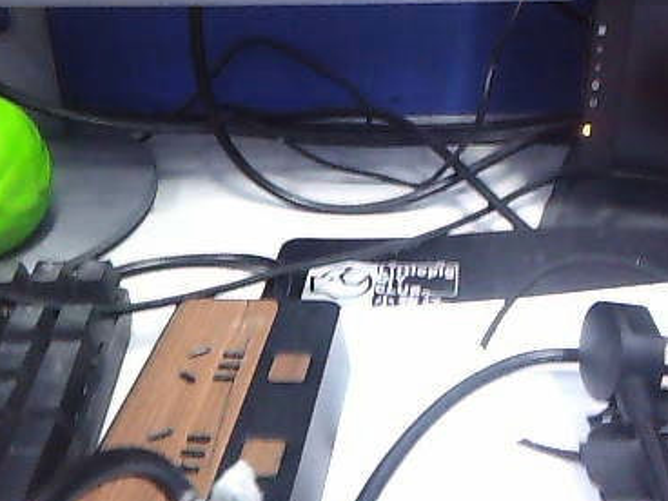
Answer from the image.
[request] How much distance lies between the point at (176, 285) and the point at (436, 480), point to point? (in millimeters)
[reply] 166
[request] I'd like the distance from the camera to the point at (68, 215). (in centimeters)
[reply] 43.6
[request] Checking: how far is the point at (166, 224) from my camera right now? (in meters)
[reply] 0.452
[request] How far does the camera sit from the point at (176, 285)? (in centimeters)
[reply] 40.5
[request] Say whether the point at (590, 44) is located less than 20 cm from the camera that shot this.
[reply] no
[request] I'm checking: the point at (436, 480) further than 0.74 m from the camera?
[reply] no
